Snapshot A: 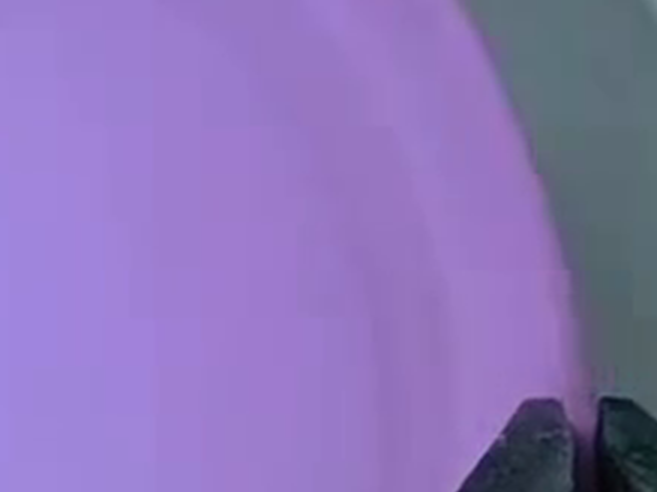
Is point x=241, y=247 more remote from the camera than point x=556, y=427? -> yes
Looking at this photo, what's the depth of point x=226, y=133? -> Roughly 13.9 centimeters.
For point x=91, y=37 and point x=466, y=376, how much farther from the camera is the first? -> Close to 2.1 centimeters.
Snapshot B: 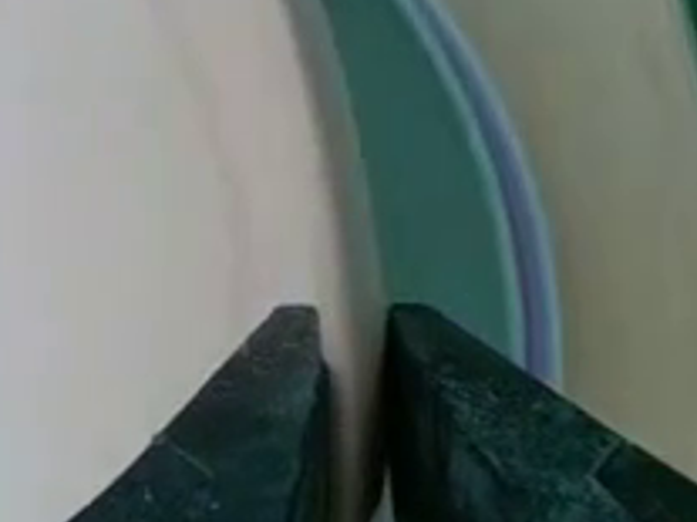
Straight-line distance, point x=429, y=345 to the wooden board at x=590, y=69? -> Looks like 10.9 centimeters.
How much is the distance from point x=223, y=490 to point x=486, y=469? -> Straight line: 1.9 centimeters.
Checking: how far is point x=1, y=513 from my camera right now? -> The camera is 17.5 centimeters from point x=1, y=513.
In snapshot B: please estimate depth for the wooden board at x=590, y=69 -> Its depth is about 19.2 centimeters.
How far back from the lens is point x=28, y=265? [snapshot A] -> Approximately 15.5 centimeters.
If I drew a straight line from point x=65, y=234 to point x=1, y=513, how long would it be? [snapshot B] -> Straight line: 5.0 centimeters.
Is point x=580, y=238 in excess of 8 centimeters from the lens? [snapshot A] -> yes
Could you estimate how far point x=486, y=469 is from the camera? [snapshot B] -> Close to 7.7 centimeters.
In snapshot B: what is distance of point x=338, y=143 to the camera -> 9.5 centimeters.
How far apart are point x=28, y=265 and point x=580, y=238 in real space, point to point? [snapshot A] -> Best guess: 8.3 centimeters.
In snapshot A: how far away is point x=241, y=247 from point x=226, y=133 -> It's about 1.6 centimeters.
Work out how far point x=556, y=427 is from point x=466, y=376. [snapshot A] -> That's roughly 3.0 centimeters.
